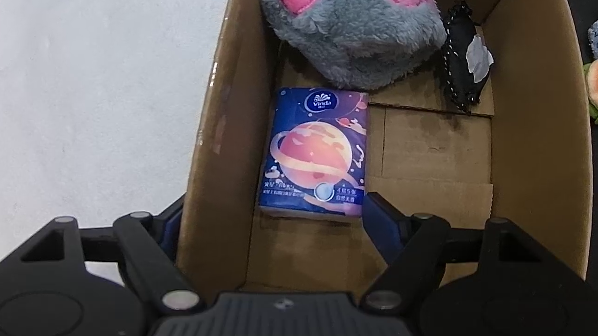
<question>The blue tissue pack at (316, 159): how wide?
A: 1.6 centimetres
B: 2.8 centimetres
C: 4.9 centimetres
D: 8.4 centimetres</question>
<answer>C</answer>
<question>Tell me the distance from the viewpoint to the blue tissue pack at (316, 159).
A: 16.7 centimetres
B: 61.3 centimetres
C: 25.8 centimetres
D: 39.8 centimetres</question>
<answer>A</answer>
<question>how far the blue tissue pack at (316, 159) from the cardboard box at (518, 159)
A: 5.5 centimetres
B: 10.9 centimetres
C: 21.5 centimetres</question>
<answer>B</answer>
